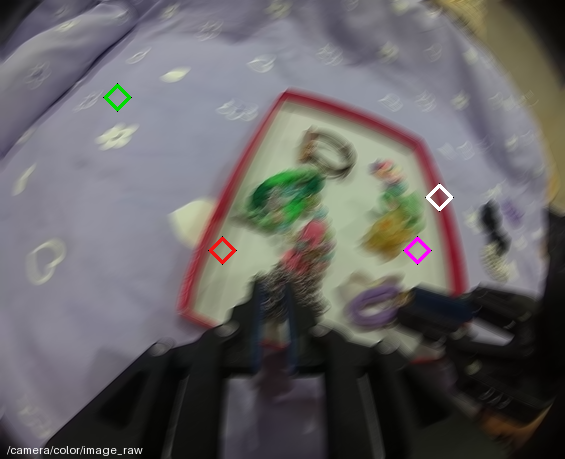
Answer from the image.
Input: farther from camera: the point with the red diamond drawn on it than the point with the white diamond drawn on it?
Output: No.
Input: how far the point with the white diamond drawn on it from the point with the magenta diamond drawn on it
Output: Roughly 7.8 centimeters.
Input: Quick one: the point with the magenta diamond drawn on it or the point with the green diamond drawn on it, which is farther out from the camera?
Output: The point with the green diamond drawn on it.
